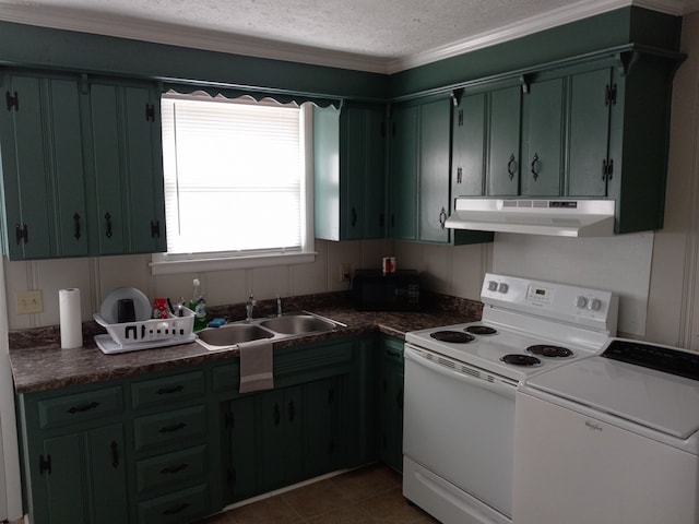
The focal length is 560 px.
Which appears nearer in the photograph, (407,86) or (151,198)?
(151,198)

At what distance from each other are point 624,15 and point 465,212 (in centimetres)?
116

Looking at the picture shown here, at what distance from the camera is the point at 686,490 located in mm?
1668

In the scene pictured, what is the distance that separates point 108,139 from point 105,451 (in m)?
1.42

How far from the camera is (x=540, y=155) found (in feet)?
8.50

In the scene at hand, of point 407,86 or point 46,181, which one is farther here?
point 407,86

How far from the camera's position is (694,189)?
7.68 ft

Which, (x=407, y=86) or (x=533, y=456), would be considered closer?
(x=533, y=456)

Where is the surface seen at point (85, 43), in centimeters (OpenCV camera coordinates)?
(-120, -100, 254)

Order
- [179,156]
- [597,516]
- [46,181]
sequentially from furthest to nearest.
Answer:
[179,156]
[46,181]
[597,516]

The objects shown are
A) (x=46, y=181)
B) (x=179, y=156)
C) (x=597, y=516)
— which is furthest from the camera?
(x=179, y=156)

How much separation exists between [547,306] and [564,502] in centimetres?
103

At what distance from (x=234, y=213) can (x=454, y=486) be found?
1929 millimetres

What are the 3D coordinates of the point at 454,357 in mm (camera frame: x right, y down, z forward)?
(486, 440, 2568)

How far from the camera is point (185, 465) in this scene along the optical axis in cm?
264

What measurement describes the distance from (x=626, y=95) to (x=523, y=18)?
2.12ft

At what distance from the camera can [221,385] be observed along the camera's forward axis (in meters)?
2.69

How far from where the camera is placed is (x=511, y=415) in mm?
2307

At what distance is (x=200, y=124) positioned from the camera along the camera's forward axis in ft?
10.3

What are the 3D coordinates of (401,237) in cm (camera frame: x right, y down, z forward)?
(32, -15, 349)

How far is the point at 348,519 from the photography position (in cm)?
281

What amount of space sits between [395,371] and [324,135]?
4.91ft

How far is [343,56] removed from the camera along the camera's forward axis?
3.28 meters
